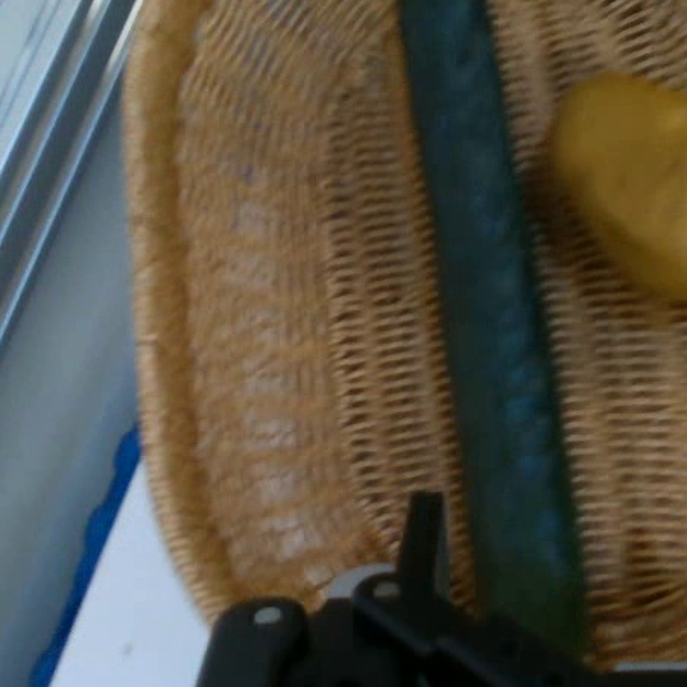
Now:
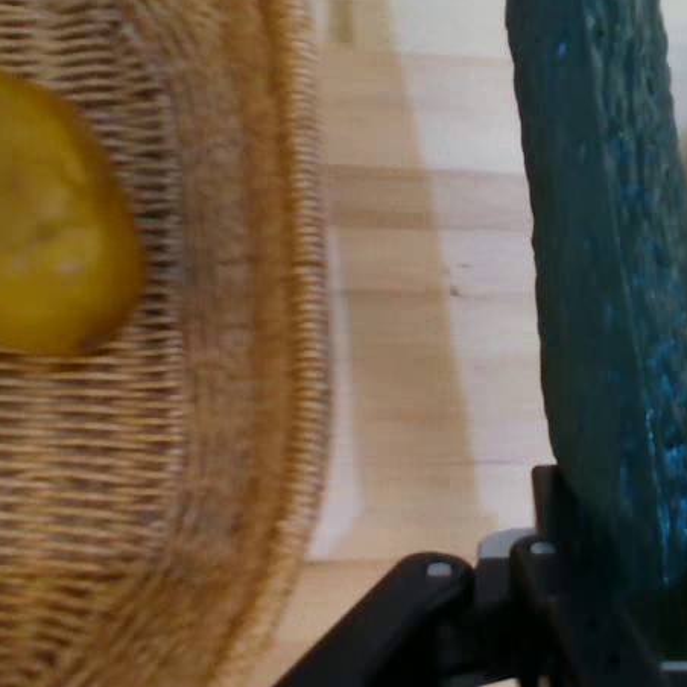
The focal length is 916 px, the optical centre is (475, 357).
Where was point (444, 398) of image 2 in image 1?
out of view
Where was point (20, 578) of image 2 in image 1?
[682, 494]
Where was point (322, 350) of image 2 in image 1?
out of view
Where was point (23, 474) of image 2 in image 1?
[667, 409]
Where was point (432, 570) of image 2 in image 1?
out of view
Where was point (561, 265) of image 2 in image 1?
out of view
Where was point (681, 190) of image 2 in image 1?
out of view
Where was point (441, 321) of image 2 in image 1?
out of view
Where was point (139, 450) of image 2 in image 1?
out of view
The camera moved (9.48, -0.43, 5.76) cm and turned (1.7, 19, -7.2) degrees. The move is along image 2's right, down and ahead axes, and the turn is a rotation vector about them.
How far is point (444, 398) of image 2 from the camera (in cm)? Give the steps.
Match in image 1: out of view, so can't triangulate
Depth by eye: about 33.5 cm
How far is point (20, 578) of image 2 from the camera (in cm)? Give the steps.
Match in image 1: (682, 494)
Lens distortion: small
Without the rotation = (682, 494) rotated by (-1.7, -19, 7.2) degrees = (355, 525)
Disparity in x = 355 - 20 = 335 px
Pixels from centre = 355 - 475 = -120 px
Depth = (focal length * move right - pixels from centre * move ahead) / disparity = (916 * 9.48 - (-120) * 5.76) / 335 = (8683.68 - (-691.2)) / 335 = 9374.88 / 335 = 28.0 cm
